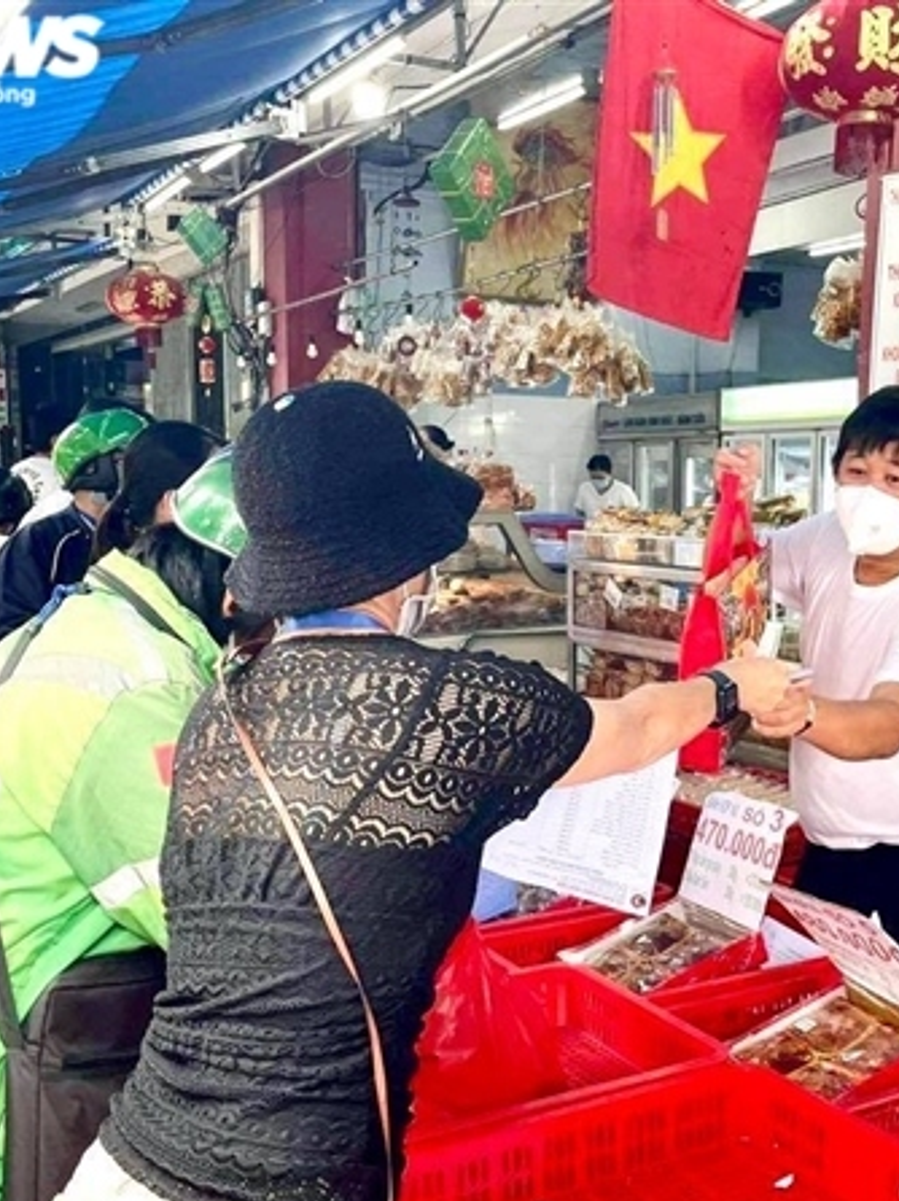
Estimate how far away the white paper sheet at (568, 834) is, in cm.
257.8
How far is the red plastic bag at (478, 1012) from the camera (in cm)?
190.9
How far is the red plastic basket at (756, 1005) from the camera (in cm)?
232.3
